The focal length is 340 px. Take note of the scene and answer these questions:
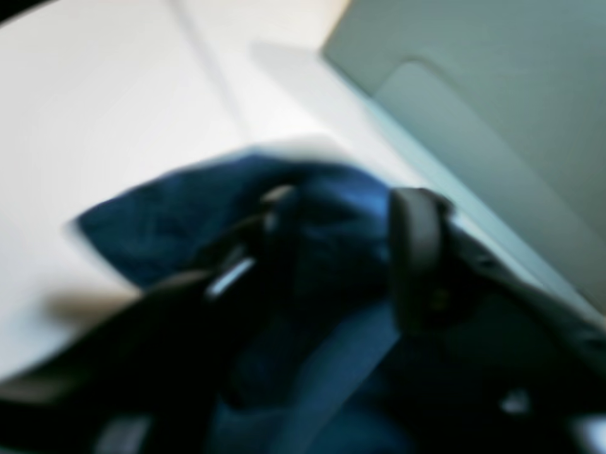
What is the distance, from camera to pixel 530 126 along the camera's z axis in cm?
47.1

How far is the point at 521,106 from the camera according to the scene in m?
0.459

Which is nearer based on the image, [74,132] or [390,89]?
[74,132]

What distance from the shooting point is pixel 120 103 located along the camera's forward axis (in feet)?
1.179

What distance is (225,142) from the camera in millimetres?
393

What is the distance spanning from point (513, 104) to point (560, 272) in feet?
1.172

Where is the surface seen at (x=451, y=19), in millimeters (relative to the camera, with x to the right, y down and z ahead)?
(194, -273, 429)

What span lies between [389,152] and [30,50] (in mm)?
428

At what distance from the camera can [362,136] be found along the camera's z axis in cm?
51.8

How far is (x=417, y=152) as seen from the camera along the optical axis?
0.564 metres

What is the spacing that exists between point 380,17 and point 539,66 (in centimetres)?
22.5

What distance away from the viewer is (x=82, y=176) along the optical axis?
0.309 m

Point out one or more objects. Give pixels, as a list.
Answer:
- t-shirt (177,222)

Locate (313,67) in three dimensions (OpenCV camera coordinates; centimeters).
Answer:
(1.8, -25.2, 54.4)

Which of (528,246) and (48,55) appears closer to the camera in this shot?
(48,55)

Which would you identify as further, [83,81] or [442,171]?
[442,171]

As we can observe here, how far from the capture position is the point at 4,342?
237 mm

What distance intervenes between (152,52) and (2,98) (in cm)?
15.4
